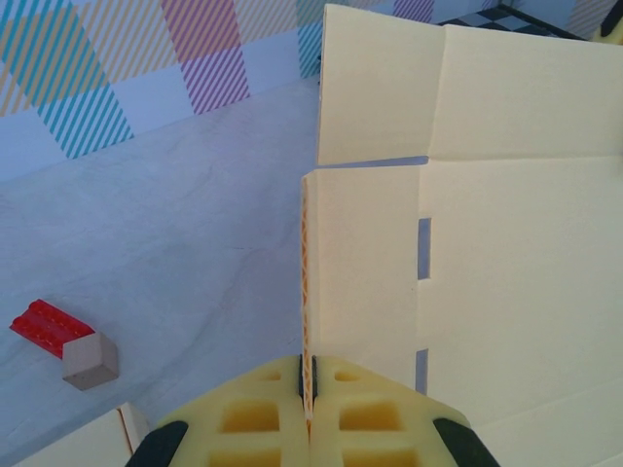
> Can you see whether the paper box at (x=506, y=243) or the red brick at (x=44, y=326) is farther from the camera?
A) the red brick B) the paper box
A) the red brick
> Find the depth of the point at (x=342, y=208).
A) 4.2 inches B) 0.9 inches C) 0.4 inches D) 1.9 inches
A) 4.2 inches
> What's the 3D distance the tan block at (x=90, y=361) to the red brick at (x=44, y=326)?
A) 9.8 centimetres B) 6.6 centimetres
B) 6.6 centimetres
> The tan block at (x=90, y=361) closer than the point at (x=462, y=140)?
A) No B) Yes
A) No
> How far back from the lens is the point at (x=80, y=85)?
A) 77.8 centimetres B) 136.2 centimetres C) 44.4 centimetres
C) 44.4 centimetres
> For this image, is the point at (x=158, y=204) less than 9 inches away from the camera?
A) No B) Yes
A) No
